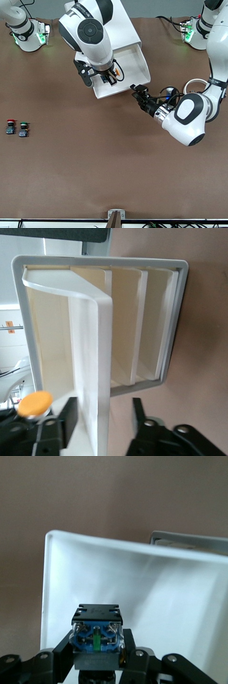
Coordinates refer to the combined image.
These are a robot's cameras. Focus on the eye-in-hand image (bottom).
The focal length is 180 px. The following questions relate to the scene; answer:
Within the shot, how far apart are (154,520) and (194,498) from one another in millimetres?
96

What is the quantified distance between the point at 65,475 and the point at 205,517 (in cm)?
30.8

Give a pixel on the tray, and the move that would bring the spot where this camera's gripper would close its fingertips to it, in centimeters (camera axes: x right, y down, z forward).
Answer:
(172,589), offset (8.9, -3.5, 7.6)

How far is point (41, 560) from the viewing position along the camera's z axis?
385 millimetres

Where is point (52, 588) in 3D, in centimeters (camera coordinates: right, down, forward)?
(-6.2, 1.8, 18.5)

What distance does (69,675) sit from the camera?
19.3 cm

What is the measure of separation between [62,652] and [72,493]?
12.53 inches

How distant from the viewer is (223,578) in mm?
239

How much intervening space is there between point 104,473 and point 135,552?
230 mm

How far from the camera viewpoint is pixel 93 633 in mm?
126

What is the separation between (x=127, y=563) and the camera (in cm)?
21.4

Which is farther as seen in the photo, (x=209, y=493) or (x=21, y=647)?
(x=21, y=647)

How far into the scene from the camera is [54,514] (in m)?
0.365

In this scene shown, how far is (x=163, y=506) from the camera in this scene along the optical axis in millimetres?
389

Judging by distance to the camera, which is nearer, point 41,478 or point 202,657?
point 202,657

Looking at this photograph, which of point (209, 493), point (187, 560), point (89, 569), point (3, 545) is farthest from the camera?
point (209, 493)

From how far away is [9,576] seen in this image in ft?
1.263

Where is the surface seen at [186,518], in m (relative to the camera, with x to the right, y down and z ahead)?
(0.158, -0.112, 0.402)
